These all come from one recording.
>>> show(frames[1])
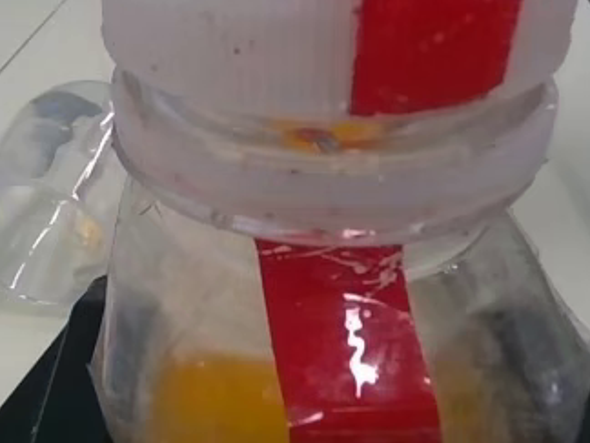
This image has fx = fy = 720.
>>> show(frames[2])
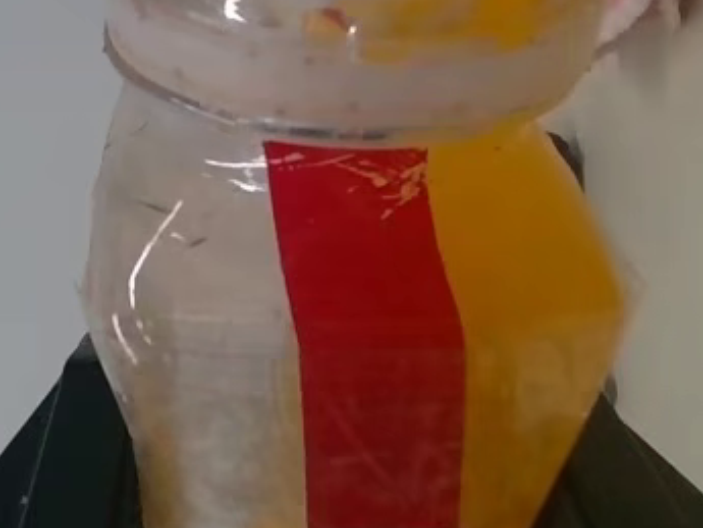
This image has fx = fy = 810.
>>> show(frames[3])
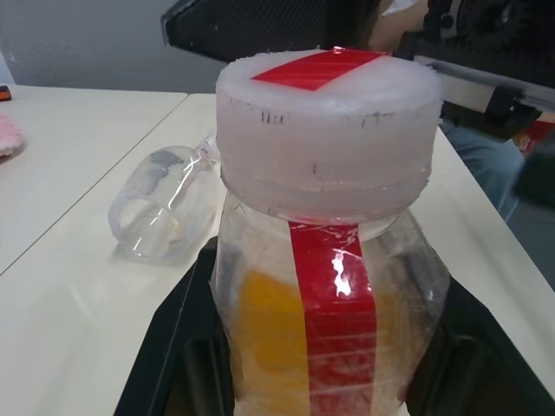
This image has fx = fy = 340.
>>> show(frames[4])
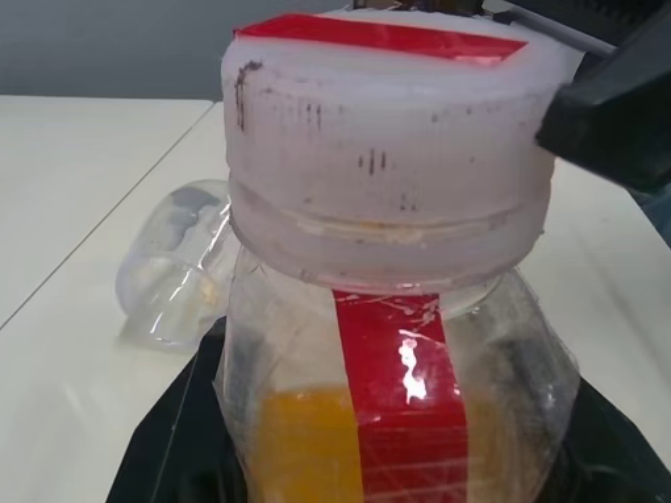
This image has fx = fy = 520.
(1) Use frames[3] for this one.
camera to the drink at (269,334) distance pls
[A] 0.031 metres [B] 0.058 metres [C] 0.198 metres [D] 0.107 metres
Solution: B
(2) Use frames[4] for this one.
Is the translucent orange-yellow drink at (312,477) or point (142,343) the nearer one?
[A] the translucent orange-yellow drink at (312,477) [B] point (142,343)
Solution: A
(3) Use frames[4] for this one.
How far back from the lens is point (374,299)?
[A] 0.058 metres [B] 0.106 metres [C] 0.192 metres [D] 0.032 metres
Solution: A
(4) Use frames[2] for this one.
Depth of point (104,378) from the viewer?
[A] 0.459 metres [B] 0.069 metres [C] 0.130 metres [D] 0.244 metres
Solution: B
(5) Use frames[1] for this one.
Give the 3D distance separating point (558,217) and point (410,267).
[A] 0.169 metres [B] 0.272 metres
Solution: B
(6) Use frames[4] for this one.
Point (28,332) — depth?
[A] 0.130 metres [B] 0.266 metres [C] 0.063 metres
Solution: B
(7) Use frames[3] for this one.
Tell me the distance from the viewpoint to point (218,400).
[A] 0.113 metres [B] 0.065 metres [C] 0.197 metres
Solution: B
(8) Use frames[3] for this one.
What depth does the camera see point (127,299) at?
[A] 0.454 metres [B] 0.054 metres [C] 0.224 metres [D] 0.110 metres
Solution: C
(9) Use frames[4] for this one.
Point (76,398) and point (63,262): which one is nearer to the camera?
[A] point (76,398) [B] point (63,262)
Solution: A
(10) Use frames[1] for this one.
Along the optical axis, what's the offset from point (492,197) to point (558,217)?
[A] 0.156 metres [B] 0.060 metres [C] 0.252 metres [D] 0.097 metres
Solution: C
